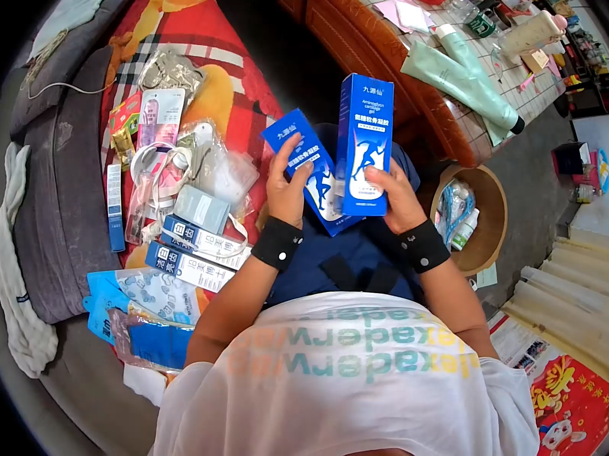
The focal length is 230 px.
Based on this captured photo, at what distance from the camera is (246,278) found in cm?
29.2

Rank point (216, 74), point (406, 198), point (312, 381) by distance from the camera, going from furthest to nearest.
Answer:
point (216, 74)
point (406, 198)
point (312, 381)

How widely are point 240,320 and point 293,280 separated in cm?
10.2

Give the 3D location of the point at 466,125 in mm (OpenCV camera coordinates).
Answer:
(296, -197, 329)

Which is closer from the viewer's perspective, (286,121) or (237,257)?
(286,121)

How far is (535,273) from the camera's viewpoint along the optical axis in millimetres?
855

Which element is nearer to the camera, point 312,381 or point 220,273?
point 312,381

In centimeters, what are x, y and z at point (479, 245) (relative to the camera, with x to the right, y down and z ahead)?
(68.9, 6.6, 73.8)

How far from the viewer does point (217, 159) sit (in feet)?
1.284

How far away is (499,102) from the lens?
26.8 centimetres

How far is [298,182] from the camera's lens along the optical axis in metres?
0.296

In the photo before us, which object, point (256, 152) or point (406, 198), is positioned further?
point (256, 152)

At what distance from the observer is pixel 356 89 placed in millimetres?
249

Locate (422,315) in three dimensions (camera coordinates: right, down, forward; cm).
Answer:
(11.6, 8.7, 19.9)

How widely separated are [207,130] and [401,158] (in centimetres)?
36.5

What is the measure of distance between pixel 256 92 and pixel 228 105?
0.201 feet

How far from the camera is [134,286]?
0.379m

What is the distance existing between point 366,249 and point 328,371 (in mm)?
228

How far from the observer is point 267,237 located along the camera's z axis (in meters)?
0.303

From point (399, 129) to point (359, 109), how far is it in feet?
1.116

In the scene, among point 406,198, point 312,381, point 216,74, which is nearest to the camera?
point 312,381

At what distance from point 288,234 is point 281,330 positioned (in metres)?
0.138

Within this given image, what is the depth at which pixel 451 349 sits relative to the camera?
0.158 meters
